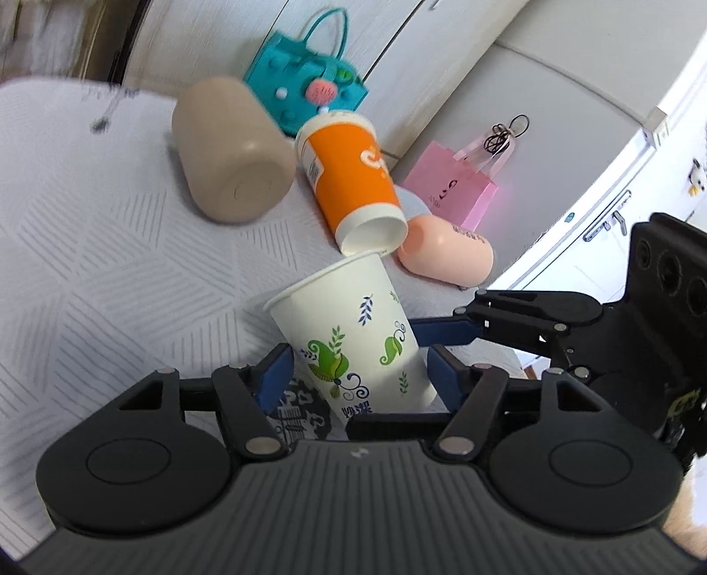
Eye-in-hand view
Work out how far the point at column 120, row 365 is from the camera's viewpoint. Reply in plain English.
Along the camera's viewing axis, the point at column 120, row 365 is 115 mm out.
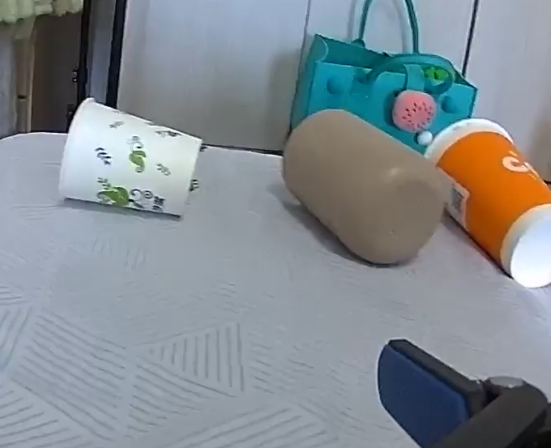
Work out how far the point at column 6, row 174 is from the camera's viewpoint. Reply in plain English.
Along the camera's viewing axis, the point at column 6, row 174 is 389 mm out.
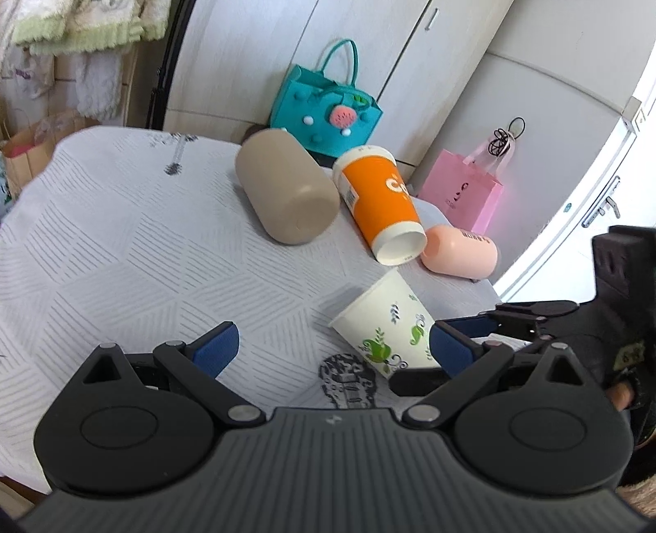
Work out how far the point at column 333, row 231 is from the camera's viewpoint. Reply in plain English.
Along the camera's viewing axis, the point at column 333, row 231 is 331 mm out.
